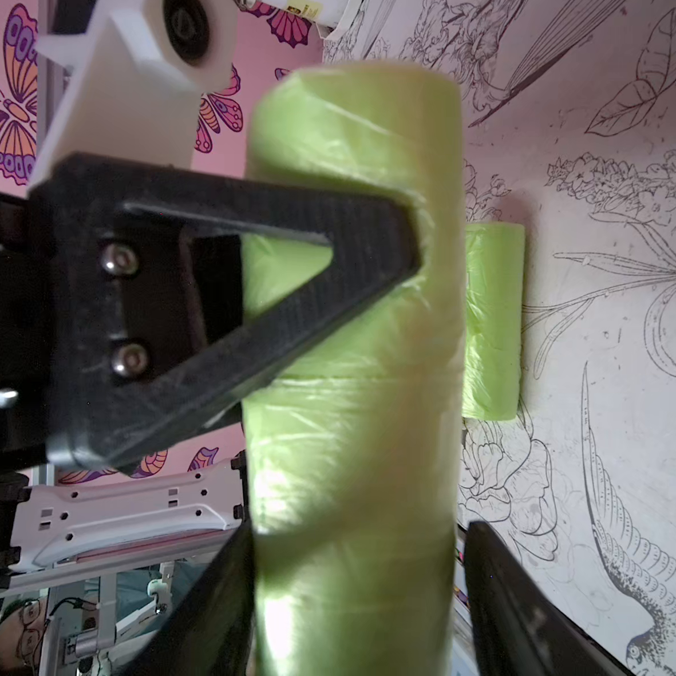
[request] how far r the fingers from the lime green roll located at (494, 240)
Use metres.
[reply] 0.222 m in a straight line.
